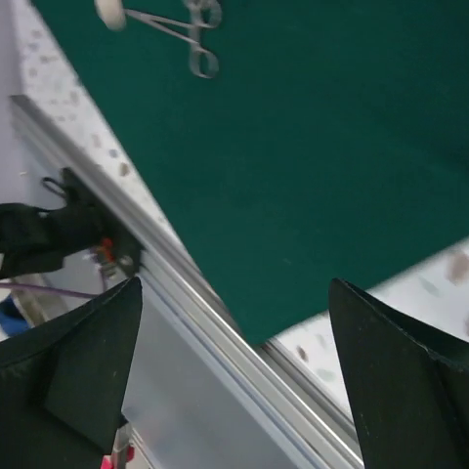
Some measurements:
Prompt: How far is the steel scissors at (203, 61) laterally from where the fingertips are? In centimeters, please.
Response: left 2.6 centimeters

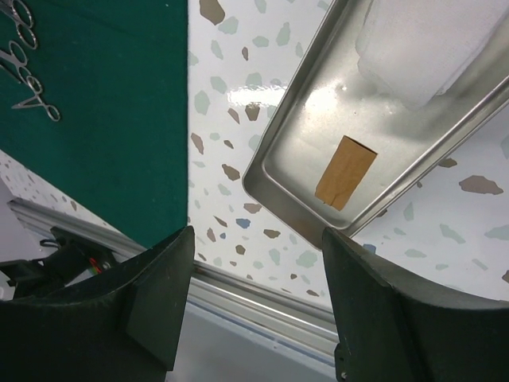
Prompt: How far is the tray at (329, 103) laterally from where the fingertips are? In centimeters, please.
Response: right 4.5 centimeters

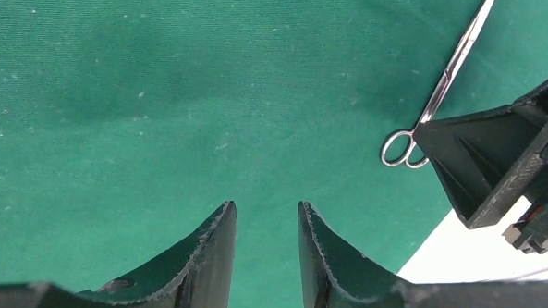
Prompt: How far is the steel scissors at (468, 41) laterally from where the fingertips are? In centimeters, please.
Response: right 12.3 centimeters

